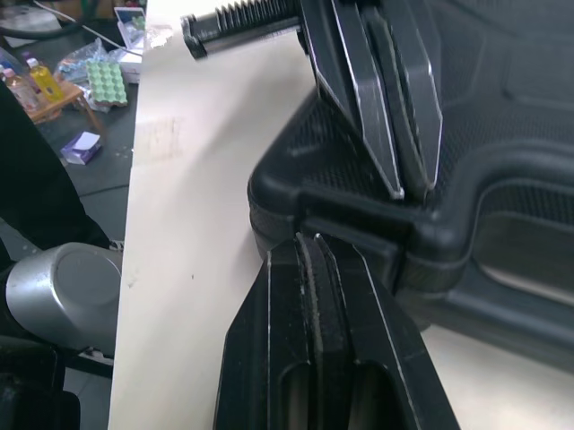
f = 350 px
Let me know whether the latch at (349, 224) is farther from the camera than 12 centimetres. No
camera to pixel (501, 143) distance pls 9.4 centimetres
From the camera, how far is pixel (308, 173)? 9.8 centimetres
